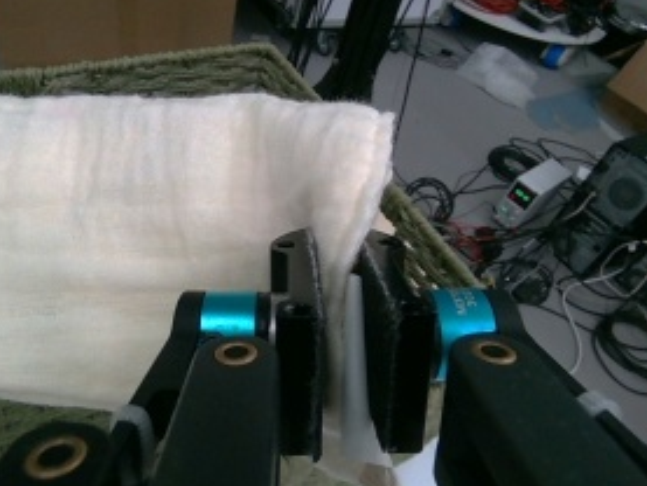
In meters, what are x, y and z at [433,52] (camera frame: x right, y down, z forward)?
(0.480, -0.845, 2.317)

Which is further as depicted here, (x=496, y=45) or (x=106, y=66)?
(x=496, y=45)

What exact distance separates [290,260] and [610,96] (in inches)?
104.23

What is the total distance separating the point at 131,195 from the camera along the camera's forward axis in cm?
13.1

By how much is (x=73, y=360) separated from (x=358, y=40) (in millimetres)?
1188

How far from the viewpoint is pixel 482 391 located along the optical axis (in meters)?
0.06

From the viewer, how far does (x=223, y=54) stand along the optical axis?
33.1 cm

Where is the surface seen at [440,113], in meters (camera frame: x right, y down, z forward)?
(0.437, -0.492, 1.983)

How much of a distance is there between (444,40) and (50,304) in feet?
8.44

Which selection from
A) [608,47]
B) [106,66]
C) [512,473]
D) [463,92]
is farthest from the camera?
[608,47]

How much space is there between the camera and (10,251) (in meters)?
0.13

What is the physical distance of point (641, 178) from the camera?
129.7 centimetres

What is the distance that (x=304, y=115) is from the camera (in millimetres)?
129

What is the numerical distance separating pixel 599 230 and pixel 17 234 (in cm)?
151.6

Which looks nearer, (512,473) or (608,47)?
(512,473)

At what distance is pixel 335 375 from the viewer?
3.63 inches

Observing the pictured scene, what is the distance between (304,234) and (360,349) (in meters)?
0.03

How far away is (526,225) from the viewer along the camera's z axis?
4.954 feet

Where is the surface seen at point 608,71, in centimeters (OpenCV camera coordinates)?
(139.4, -84.6, 263.6)

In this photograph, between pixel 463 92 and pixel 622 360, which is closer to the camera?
pixel 622 360

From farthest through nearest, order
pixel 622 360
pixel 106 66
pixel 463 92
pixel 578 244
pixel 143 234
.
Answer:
pixel 463 92 → pixel 578 244 → pixel 622 360 → pixel 106 66 → pixel 143 234

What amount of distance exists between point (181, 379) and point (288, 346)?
0.02 metres

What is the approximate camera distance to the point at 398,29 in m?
2.31
